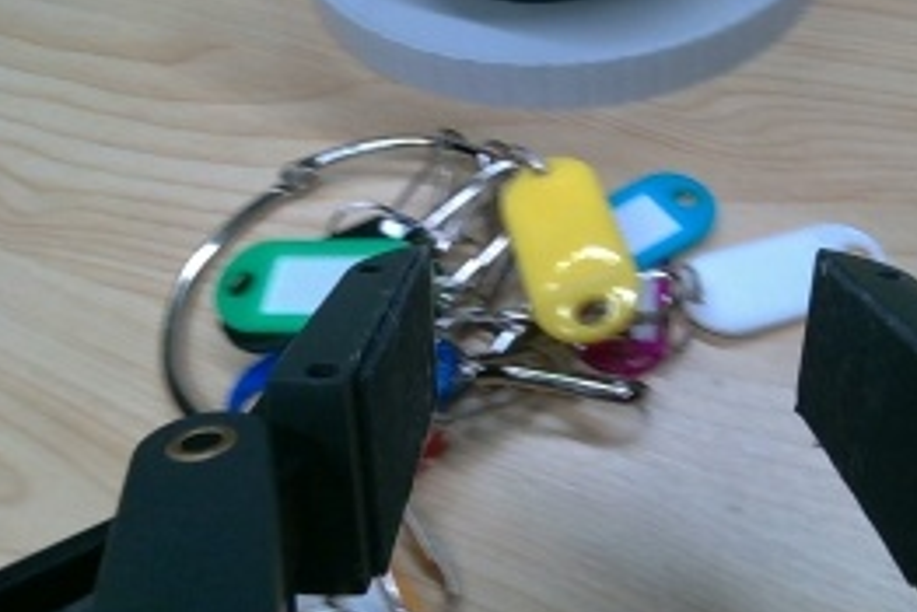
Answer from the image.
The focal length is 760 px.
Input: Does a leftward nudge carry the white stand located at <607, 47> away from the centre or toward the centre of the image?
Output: toward the centre
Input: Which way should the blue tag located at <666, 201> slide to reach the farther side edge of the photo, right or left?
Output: left
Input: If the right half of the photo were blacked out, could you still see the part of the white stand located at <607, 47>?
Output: no
